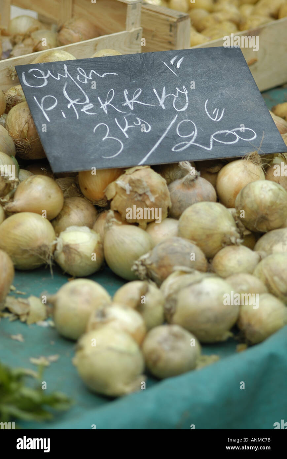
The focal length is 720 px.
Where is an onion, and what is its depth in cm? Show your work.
Position in the image: (170, 259)
Opposite edges: (132, 268), (201, 251)
Apparent span = √((201 − 132)² + (268 − 251)²) = 71 px
True span ≈ 8.0 cm
Depth = focal length × true span / apparent span = 720 × 8.0 / 71 = 81.1 cm
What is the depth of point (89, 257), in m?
0.86
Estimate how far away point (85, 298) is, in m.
0.73
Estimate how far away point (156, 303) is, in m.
0.75
